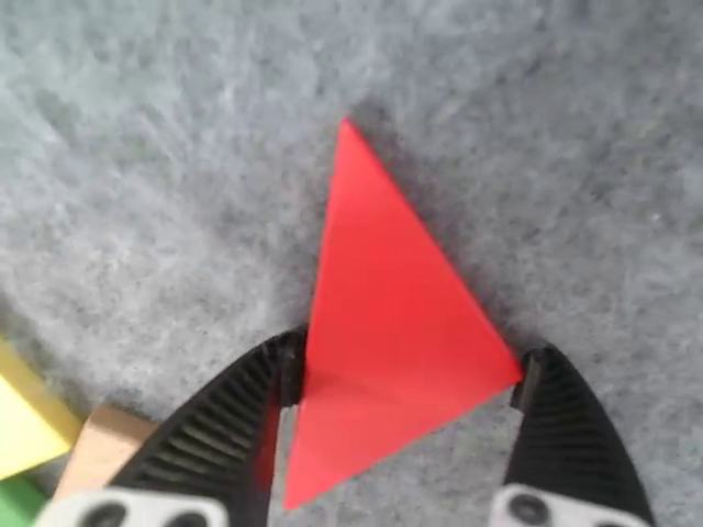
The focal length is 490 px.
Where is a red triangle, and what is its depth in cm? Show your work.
Pixel: (406, 354)
Edges: (312, 313), (503, 342)
Apparent size = √((503 - 312)² + (342 - 313)²) = 193 px
True size ≈ 4.1 cm
Depth = focal length · true size / apparent size = 490 · 4.1 / 193 = 10.4 cm
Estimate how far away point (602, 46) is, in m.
0.090
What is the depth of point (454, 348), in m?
0.107
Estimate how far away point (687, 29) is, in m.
0.088
